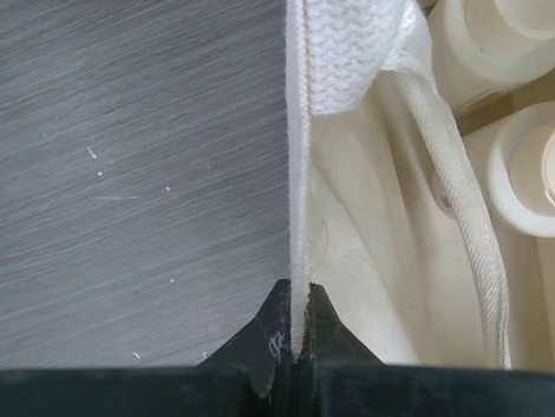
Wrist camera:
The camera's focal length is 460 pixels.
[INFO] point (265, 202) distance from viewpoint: 0.365 m
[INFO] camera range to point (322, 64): 0.101 m
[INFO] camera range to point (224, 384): 0.037 m
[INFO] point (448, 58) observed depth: 0.246 m
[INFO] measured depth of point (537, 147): 0.201 m
